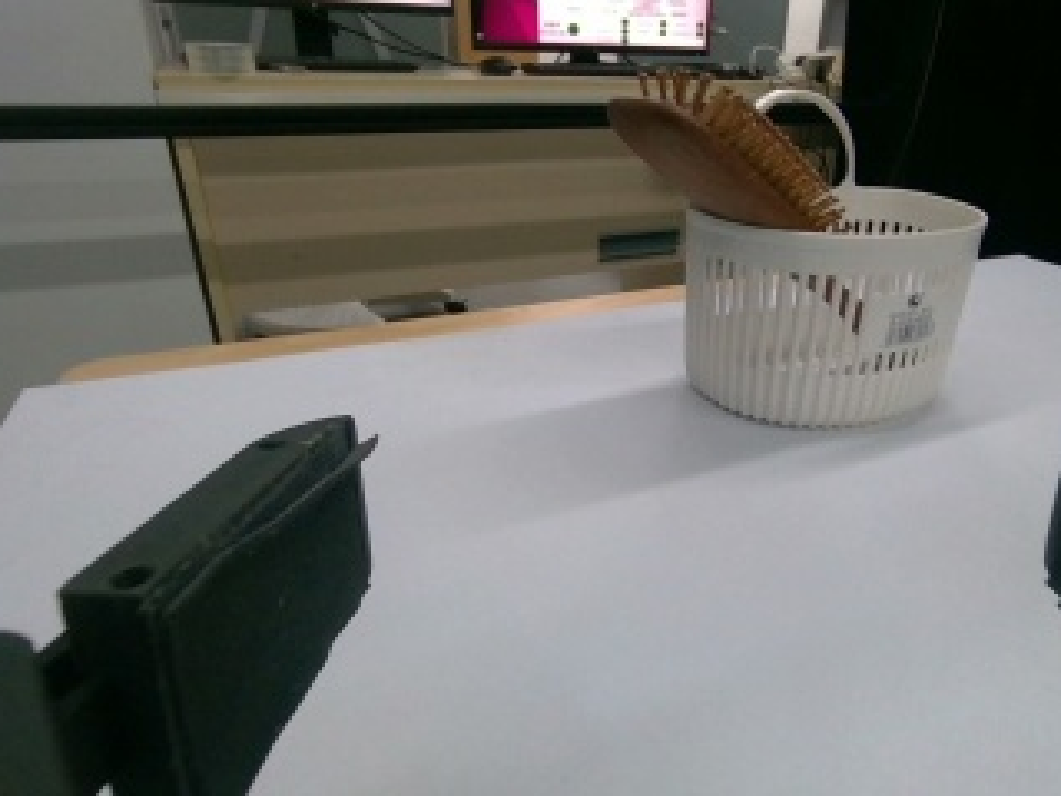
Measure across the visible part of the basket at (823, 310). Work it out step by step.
Actual size ≈ 14.4 cm
Opposite edges: (686, 230), (962, 304)
Apparent size = √((962 − 686)² + (304 − 230)²) = 286 px
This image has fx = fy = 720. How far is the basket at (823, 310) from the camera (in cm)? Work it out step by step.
Depth = focal length × actual size / apparent size = 720 × 14.4 / 286 = 36.3 cm
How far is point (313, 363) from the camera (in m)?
0.429
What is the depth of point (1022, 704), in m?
0.212
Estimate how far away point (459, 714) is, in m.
0.204
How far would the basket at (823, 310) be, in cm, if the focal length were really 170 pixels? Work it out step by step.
Depth = focal length × actual size / apparent size = 170 × 14.4 / 286 = 8.6 cm
